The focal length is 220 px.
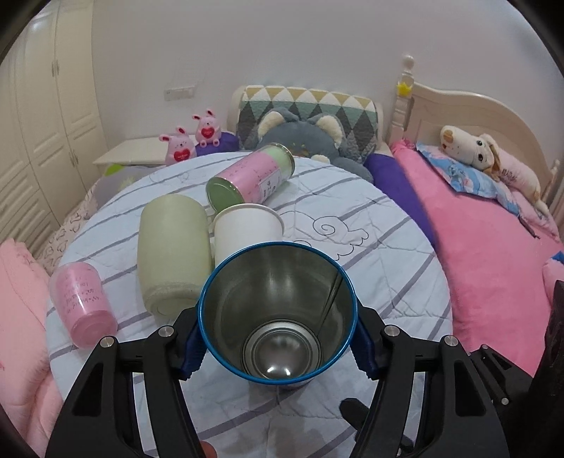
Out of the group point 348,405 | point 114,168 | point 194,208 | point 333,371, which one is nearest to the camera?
point 348,405

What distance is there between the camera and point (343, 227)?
0.899 feet

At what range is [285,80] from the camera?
931mm

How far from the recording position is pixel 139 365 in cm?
5.9

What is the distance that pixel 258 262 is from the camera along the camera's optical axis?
0.108 metres

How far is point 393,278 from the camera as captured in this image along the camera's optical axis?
21.4 centimetres

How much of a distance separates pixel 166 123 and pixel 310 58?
101.4cm

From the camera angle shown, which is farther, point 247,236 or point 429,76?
point 429,76

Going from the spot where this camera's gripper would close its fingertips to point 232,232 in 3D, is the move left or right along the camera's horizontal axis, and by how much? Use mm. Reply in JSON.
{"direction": "left", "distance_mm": 37}

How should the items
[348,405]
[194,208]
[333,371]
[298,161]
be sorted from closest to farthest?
[348,405] < [333,371] < [194,208] < [298,161]

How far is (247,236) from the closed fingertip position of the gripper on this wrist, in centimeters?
6.1

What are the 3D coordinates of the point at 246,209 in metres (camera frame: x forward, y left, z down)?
(0.190, 0.027, -0.019)

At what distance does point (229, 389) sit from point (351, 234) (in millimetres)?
221

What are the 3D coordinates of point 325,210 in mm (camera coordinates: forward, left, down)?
(299, -67, -30)

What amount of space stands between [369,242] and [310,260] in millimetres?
183

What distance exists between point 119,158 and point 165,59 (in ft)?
2.288

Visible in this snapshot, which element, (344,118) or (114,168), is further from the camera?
(114,168)

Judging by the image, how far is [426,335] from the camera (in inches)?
6.27

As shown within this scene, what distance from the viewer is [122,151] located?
45.08 inches

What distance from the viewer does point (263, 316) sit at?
12.4 cm

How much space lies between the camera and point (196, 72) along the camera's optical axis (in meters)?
0.957

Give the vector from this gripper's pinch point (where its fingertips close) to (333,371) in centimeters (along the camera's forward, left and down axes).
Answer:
(1.4, -4.6, 7.9)

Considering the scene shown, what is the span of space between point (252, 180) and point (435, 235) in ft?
1.855

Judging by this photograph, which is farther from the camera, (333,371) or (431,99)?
(431,99)

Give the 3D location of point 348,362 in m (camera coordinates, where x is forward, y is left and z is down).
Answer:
(0.150, -0.059, 0.109)

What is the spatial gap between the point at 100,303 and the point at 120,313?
0.125 ft

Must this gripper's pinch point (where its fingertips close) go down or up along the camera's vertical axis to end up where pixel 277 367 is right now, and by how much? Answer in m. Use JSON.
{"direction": "down", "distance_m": 0.045}
